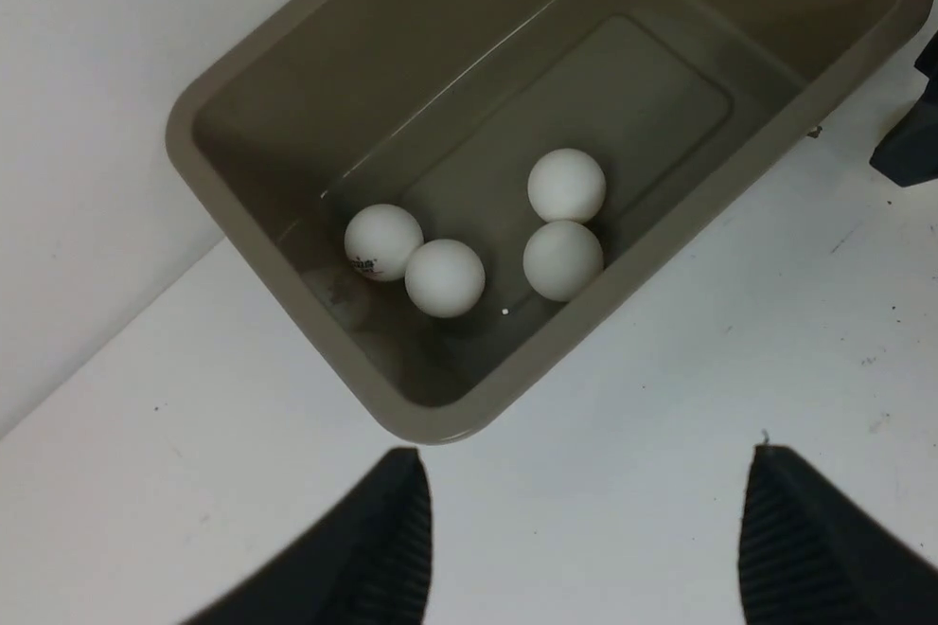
### Is the plain ball located at (446, 276) wider than 1.8 centimetres in width?
A: Yes
B: No
A

### Is the white table tennis ball located at (568, 176) slimmer than 6 centimetres?
A: No
B: Yes
B

### To drag the white table tennis ball located at (568, 176) across to the plain ball located at (446, 276), does it go up or down in the image?
A: down
B: up
A

